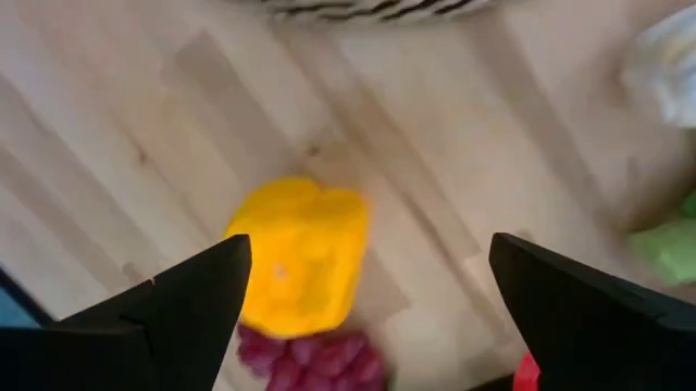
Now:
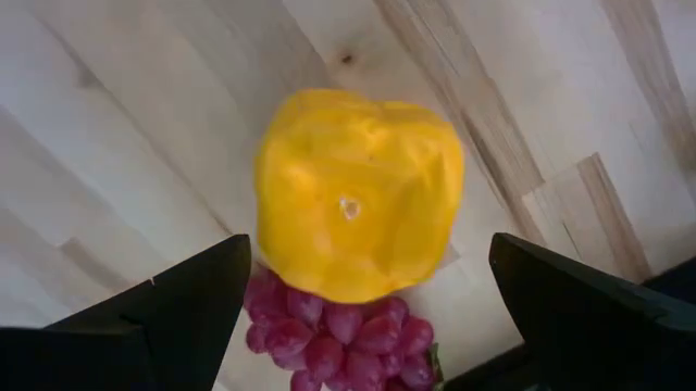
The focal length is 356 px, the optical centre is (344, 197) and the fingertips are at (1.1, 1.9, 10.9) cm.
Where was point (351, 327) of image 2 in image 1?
[309, 353]
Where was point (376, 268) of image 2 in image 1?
[297, 313]
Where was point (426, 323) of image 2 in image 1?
[379, 355]
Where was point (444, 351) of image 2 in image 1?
[402, 382]
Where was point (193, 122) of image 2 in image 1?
[208, 187]
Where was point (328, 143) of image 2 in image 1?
[271, 227]
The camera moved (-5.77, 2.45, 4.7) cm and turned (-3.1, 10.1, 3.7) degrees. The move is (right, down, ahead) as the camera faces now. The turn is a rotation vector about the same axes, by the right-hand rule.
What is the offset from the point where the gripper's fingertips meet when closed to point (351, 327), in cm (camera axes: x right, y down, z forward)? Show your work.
Same point in image 1: (309, 353)
Lens distortion: small
Corrected for the turn = (309, 353) rotated by (3.1, -10.1, -3.7) degrees = (255, 339)
Shift in x = 255 - 351 = -96 px
Pixels from centre = 255 - 344 = -89 px
Depth = (focal length * move right - pixels from centre * move ahead) / shift = (356 * (-5.77) - (-89) * 4.7) / (-96) = (-2054.12 - (-418.3)) / (-96) = -1635.82 / (-96) = 17.0 cm
Right of the camera = (x - centre x) * depth / focal length = (351 - 344) * 17.0 / 356 = 0.3 cm
Down from the camera = (y - centre y) * depth / focal length = (327 - 197) * 17.0 / 356 = 6.2 cm
Offset = (right, down, depth) - fingertips = (0.3, 6.2, 17.0) - (1.1, 1.9, 10.9) = (-0.8, 4.3, 6.1) cm
If I closed now, would that point be between the fingertips? no
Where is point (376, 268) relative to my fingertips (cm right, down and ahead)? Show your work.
Same point in image 1: (297, 313)
Lens distortion: small
Corrected for the turn = (297, 313) rotated by (3.1, -10.1, -3.7) degrees = (240, 301)
Shift in x = 240 - 376 = -136 px
Pixels from centre = 240 - 344 = -104 px
Depth = (focal length * move right - pixels from centre * move ahead) / shift = (356 * (-5.77) - (-104) * 4.7) / (-136) = (-2054.12 - (-488.8)) / (-136) = -1565.32 / (-136) = 11.5 cm
Right of the camera = (x - centre x) * depth / focal length = (376 - 344) * 11.5 / 356 = 1.0 cm
Down from the camera = (y - centre y) * depth / focal length = (268 - 197) * 11.5 / 356 = 2.3 cm
Offset = (right, down, depth) - fingertips = (1.0, 2.3, 11.5) - (1.1, 1.9, 10.9) = (-0.1, 0.4, 0.6) cm
If I closed now, would that point be between the fingertips? yes
